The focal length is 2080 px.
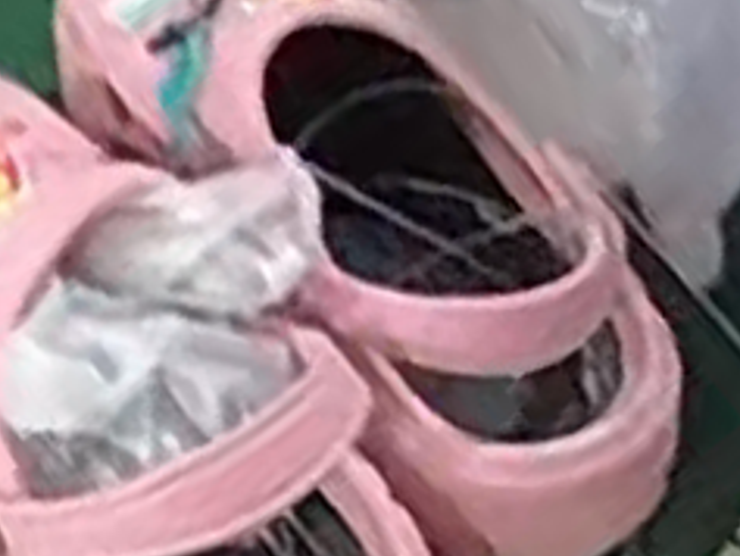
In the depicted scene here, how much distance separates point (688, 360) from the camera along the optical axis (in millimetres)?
601

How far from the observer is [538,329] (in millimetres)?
543

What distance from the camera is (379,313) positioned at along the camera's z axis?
541mm

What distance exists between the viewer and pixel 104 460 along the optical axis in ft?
1.70

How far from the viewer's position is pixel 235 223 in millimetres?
552

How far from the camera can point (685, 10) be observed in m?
0.61

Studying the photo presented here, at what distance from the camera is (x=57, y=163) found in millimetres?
588

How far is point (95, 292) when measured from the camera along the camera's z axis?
1.813ft

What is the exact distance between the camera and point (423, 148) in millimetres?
662

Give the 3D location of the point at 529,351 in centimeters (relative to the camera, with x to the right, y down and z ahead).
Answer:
(4.2, 1.9, 54.5)
